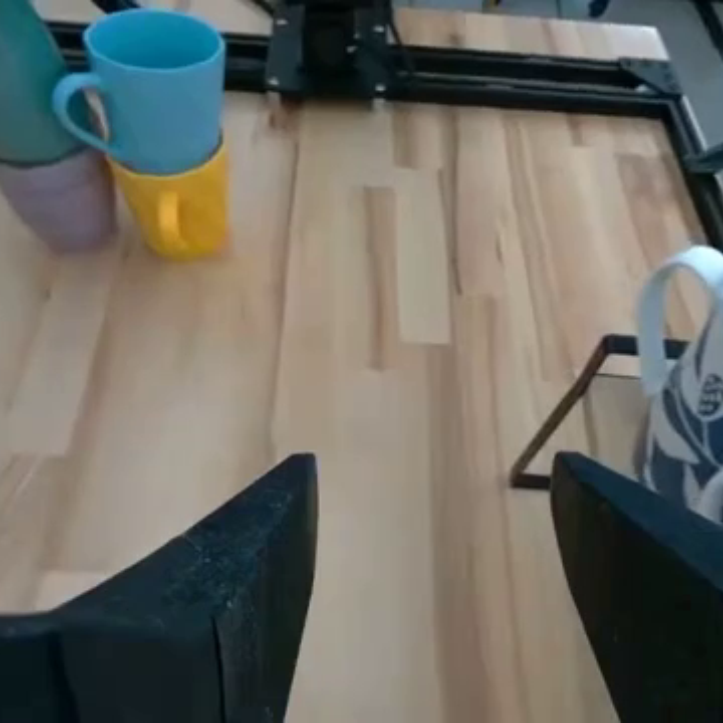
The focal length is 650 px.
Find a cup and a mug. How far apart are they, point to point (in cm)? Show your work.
Cup: at (57, 191), depth ≈ 47.3 cm
Mug: at (155, 51), depth ≈ 46.4 cm
Gap across the image ≈ 12.4 cm
Depth gap = 47.3 - 46.4 = 0.9 cm
Total distance = sqrt(gap across the image^2 + depth gap^2) = sqrt(12.4^2 + 0.9^2) = 12.4 cm
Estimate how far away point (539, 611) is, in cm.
41.5
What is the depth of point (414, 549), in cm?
43.0
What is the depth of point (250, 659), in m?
0.069
